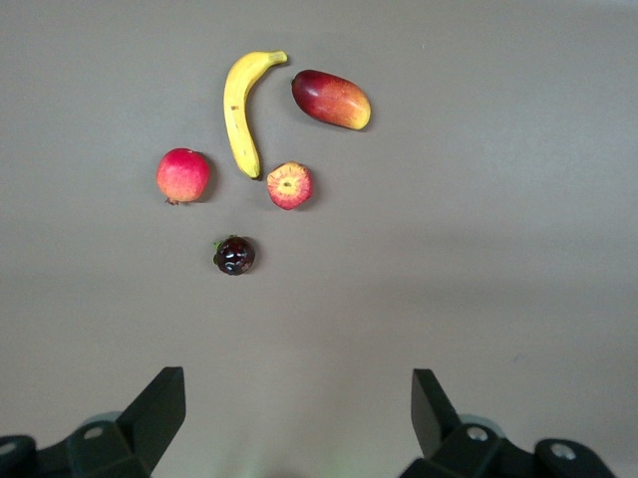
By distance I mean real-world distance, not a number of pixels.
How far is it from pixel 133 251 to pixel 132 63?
29.7 cm

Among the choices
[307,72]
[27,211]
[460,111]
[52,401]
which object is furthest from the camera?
[52,401]

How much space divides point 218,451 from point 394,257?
1.550 feet

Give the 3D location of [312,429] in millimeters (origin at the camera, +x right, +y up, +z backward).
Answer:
(-17, -331, -683)

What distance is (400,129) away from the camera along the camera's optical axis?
597 millimetres

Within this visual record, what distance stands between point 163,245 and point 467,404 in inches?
22.98

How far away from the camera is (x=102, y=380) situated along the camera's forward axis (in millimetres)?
678

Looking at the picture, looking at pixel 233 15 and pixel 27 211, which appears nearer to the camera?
pixel 233 15

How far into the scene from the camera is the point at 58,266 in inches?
25.43

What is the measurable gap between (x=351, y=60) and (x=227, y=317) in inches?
18.00

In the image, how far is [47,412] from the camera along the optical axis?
69.0 centimetres

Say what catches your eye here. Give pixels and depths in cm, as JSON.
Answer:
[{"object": "apple", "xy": [289, 186], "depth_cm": 55.4}, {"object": "banana", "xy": [241, 111], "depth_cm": 56.8}]

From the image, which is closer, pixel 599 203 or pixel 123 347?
pixel 599 203

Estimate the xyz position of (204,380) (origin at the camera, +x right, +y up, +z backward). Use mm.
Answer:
(-205, -241, -674)

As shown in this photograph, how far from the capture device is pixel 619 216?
0.606m

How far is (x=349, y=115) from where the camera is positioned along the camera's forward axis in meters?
0.553

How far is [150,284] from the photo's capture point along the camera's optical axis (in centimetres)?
64.8

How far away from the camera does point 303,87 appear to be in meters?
0.544
